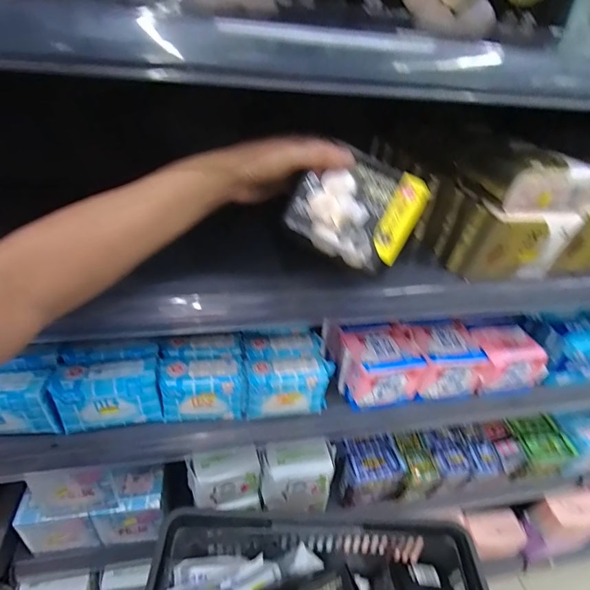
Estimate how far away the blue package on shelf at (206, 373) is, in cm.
55.2
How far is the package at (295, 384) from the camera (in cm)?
55.3
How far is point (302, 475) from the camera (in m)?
0.657
